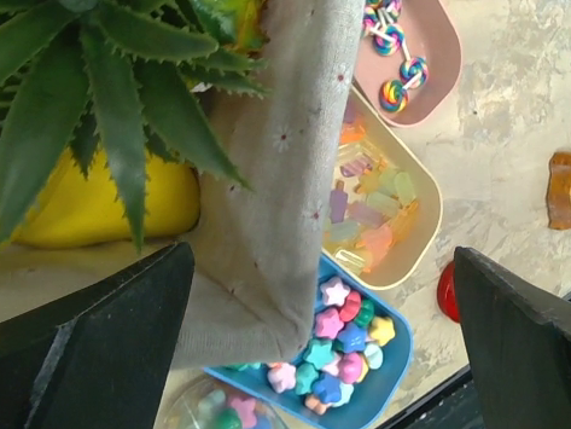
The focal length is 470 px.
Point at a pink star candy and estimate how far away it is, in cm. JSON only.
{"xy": [330, 324], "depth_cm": 36.4}
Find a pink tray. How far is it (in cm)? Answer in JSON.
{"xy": [431, 35], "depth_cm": 38.5}
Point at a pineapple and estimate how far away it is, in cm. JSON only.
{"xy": [86, 35], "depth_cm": 11.5}
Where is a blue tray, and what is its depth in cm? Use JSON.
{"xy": [343, 421], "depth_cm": 36.6}
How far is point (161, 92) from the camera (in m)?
0.113
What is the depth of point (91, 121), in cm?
11.5
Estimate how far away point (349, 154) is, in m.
0.363
